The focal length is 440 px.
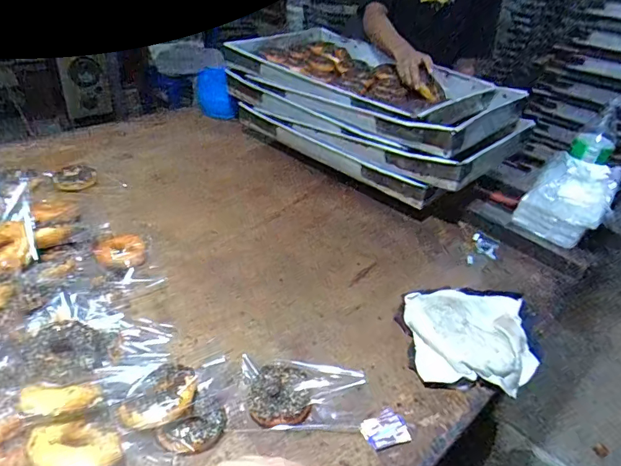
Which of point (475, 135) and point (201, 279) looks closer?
point (201, 279)

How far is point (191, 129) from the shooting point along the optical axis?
1.280 metres

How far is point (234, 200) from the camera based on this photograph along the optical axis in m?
1.017

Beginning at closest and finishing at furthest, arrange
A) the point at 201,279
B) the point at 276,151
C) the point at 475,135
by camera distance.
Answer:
the point at 201,279 < the point at 475,135 < the point at 276,151

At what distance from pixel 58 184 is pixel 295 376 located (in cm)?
71.6

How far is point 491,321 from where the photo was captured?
0.726m

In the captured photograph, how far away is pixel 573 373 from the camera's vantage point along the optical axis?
1732 millimetres

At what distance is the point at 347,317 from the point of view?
75.8cm

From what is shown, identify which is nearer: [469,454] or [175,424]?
[175,424]

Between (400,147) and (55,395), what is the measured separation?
736 millimetres

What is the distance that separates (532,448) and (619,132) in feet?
6.085

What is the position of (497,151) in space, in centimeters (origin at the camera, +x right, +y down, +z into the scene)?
(46.8, -20.4, 109.5)

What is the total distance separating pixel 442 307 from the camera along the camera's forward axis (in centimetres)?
73.5

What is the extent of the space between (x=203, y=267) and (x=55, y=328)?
292 millimetres

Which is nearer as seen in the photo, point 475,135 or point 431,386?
point 431,386

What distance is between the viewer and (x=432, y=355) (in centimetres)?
66.6

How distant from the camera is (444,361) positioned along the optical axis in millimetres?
656

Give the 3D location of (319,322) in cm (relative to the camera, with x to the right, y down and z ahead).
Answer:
(1.5, 15.3, 74.4)

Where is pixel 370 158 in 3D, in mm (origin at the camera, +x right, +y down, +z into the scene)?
(136, -167, 983)

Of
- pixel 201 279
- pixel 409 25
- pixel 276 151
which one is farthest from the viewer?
pixel 409 25

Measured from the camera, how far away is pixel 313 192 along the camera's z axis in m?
1.084

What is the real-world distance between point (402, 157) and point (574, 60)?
195.9cm

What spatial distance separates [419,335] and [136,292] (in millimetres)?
477
